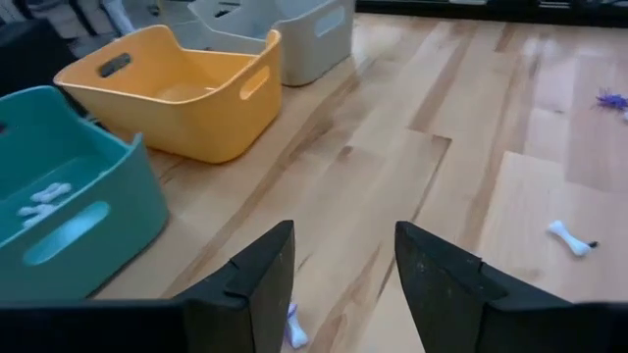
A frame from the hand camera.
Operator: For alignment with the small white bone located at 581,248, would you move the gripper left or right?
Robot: Right
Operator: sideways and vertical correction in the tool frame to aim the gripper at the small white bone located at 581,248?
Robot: Right 15.5 cm, down 5.3 cm
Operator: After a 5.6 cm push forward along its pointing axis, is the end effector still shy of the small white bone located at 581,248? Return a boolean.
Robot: True
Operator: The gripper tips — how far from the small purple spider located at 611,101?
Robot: 33.5 cm
